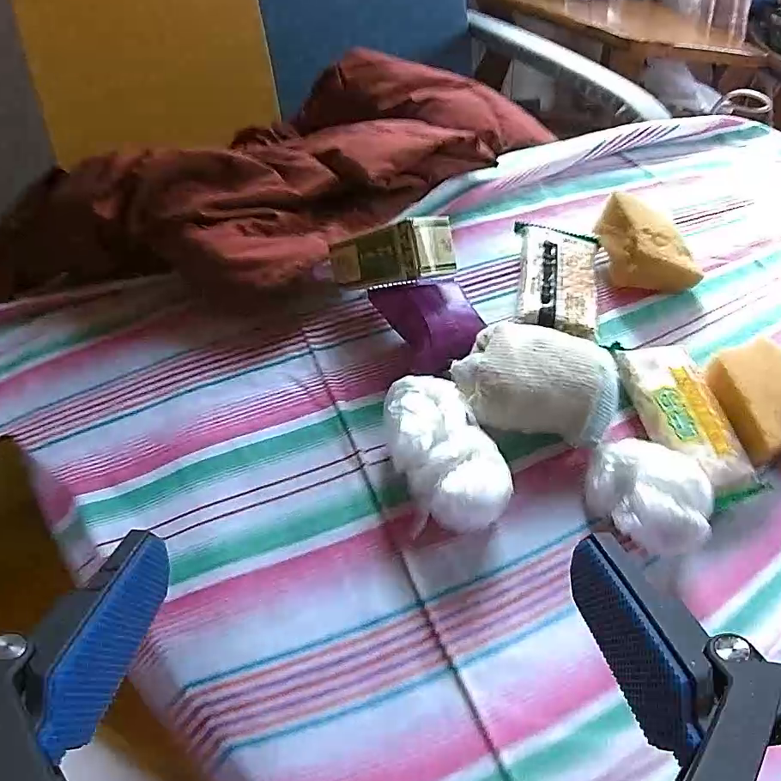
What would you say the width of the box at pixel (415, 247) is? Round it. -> 3 cm
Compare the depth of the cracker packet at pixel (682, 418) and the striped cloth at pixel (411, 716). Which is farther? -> The cracker packet
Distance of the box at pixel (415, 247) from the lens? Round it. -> 26 cm
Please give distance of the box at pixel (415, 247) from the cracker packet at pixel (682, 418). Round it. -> 16 cm
